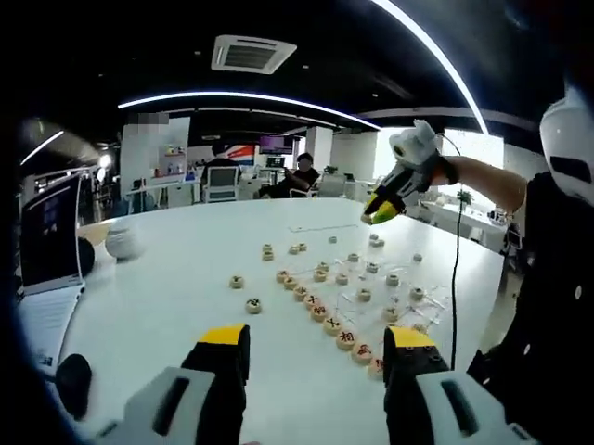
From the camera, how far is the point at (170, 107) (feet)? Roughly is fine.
10 ft.
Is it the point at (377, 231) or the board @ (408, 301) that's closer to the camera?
The board @ (408, 301).
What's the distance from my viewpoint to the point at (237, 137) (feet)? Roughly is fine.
17 ft.
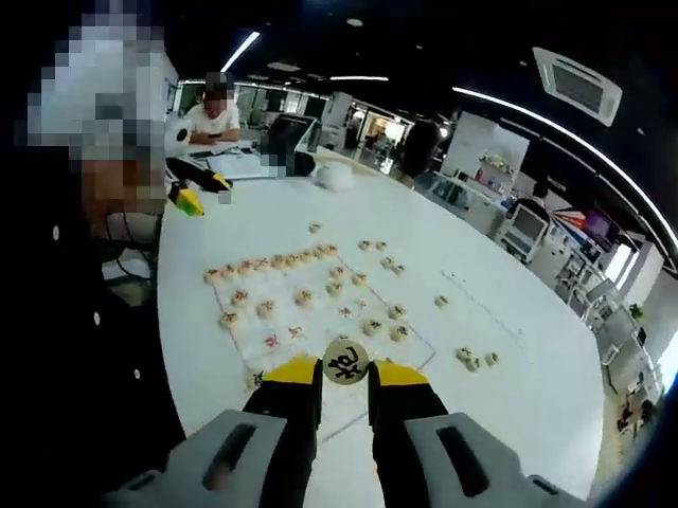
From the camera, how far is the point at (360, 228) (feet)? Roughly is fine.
2 ft.
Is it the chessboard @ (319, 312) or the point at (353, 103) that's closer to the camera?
The chessboard @ (319, 312).
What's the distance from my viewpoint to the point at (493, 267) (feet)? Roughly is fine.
2 ft.
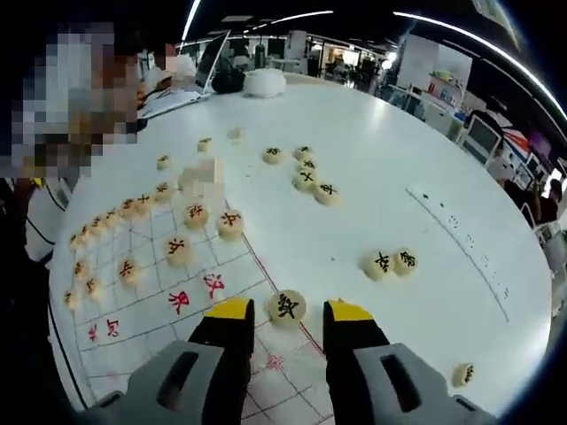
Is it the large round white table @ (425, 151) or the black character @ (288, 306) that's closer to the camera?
The black character.
